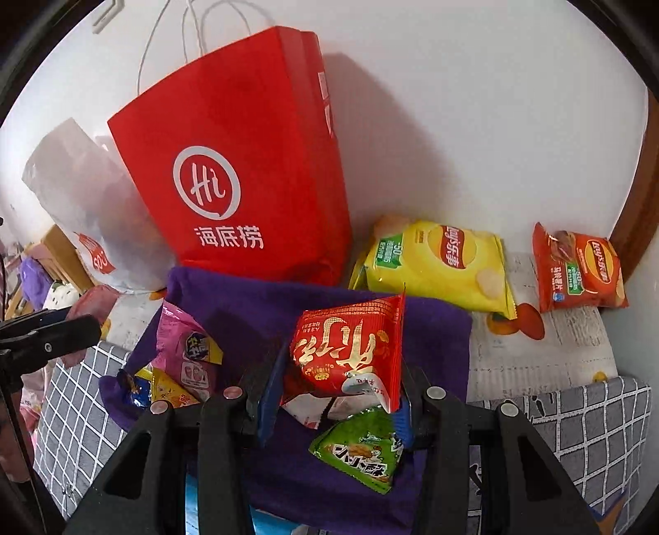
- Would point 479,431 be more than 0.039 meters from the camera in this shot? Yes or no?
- yes
